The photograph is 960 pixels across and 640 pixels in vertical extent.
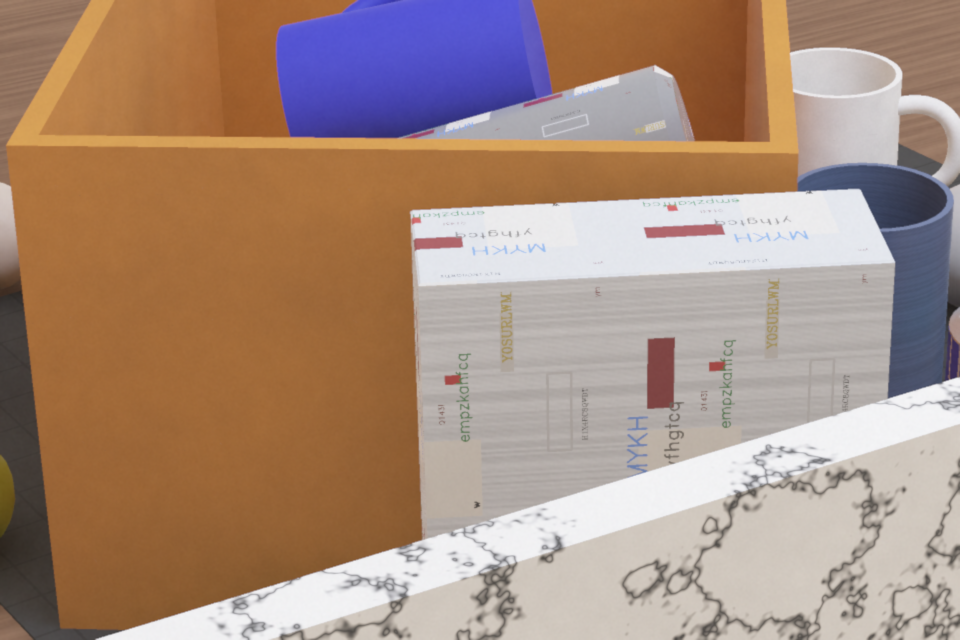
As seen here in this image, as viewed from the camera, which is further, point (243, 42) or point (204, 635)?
point (243, 42)

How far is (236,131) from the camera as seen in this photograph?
4.655 feet

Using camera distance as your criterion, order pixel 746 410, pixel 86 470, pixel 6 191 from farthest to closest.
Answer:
pixel 6 191
pixel 86 470
pixel 746 410

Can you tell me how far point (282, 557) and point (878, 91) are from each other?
47.6 cm

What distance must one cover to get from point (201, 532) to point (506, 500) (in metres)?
0.178

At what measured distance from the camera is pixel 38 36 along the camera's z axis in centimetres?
172.5

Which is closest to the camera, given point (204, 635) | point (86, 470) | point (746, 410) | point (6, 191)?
point (204, 635)

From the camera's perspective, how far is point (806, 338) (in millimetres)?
927

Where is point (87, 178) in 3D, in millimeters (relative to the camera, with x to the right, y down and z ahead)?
(-150, -54, 1005)

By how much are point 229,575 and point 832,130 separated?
1.530ft

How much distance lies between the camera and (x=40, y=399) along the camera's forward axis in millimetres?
1052

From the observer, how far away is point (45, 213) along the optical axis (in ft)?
3.325

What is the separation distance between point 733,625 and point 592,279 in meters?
0.257

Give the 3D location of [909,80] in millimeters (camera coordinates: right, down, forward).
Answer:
(265, -148, 1625)

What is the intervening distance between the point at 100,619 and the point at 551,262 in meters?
0.294

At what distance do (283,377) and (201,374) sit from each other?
33 millimetres

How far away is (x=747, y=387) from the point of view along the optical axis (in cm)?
93.4

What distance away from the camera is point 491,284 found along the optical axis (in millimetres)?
909

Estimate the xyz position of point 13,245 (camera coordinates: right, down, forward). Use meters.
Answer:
(-0.241, -0.038, 1.357)

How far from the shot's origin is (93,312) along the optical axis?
1032mm

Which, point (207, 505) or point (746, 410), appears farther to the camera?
point (207, 505)

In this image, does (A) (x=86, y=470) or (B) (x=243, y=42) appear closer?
(A) (x=86, y=470)

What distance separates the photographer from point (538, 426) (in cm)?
93.6
